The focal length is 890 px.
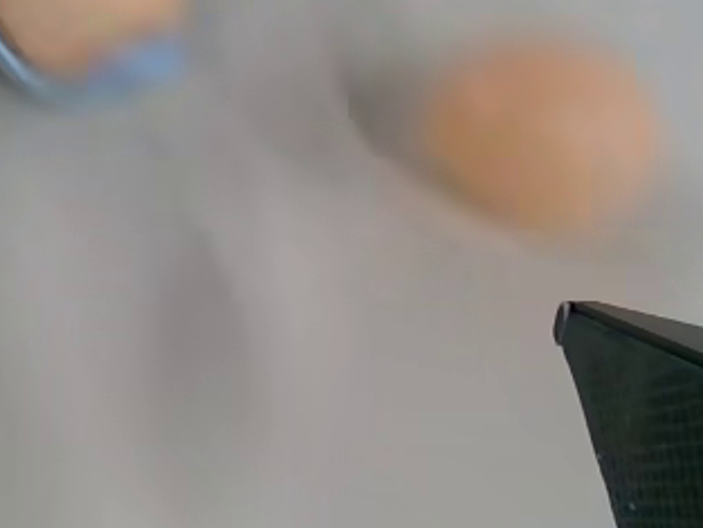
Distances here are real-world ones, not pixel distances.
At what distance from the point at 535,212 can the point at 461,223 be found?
1.6 cm

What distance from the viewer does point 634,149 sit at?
0.201m

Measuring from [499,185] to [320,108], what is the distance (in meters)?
0.049

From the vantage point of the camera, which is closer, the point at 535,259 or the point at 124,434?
the point at 124,434

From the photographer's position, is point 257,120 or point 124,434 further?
point 257,120

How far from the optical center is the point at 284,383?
174 millimetres

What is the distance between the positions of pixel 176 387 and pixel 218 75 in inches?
3.51

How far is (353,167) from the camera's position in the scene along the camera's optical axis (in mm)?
212

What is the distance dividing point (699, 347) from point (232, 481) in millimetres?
96

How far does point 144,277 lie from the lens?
18.2cm

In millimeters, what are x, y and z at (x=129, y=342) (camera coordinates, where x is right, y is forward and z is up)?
(-44, 172, -15)

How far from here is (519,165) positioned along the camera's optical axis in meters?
0.199

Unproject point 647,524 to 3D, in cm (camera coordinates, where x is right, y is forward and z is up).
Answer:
(2.8, 8.9, -2.5)

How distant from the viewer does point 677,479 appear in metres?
0.084

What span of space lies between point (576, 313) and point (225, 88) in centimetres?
13.5

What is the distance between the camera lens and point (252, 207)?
7.83 inches

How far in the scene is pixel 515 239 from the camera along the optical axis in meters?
0.208

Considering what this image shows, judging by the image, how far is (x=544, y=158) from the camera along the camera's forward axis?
197mm

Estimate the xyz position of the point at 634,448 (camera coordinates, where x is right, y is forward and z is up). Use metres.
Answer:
(0.028, 0.092, -0.018)

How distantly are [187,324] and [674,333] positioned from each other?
108 millimetres
